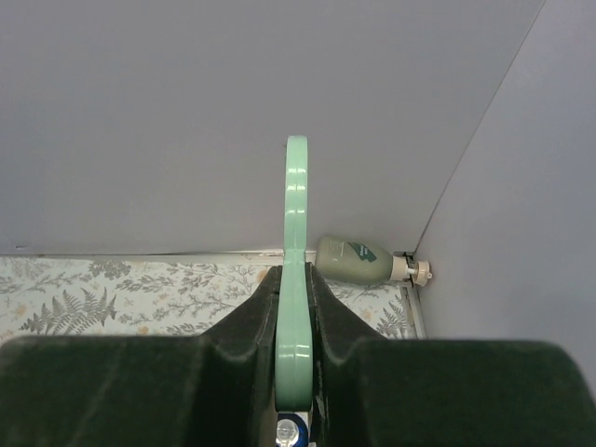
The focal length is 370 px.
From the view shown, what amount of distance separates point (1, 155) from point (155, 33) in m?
0.325

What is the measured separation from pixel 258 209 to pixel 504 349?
24.50 inches

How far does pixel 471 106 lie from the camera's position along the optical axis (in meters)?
0.493

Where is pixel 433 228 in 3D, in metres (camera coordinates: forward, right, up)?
(0.658, 0.244, -0.002)

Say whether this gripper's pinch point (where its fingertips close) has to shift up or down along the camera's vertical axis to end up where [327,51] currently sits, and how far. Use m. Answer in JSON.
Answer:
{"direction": "up", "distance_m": 0.231}

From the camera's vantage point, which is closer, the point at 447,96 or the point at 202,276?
the point at 447,96

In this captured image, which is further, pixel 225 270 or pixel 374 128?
pixel 225 270

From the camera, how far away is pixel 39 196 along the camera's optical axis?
0.608m

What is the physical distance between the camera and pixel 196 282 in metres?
0.686

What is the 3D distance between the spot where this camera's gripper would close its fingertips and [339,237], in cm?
56.8

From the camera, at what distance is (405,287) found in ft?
2.313

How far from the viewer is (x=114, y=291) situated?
0.667m

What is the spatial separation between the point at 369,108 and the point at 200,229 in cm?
37.5

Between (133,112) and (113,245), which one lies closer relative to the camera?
(133,112)

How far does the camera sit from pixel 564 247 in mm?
351

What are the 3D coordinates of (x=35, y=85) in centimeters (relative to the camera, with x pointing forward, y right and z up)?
(46.1, -33.5, 18.1)

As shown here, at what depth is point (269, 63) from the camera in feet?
1.472

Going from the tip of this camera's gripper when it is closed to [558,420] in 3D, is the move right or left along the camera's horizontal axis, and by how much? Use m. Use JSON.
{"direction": "right", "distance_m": 0.023}

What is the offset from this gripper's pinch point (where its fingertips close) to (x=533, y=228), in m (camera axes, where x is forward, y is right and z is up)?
(0.246, 0.257, 0.018)

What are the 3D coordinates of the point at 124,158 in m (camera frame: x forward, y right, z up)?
(0.554, -0.265, 0.105)

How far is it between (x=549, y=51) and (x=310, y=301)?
1.400ft

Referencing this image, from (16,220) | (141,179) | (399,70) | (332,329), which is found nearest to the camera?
(332,329)

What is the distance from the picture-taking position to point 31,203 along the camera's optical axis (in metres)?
0.621

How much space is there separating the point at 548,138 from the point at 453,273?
26.3 centimetres

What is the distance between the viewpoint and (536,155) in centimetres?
39.2

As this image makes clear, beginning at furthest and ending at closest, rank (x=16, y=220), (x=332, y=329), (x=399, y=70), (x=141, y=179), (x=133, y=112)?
(x=16, y=220), (x=141, y=179), (x=133, y=112), (x=399, y=70), (x=332, y=329)

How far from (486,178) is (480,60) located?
0.490 feet
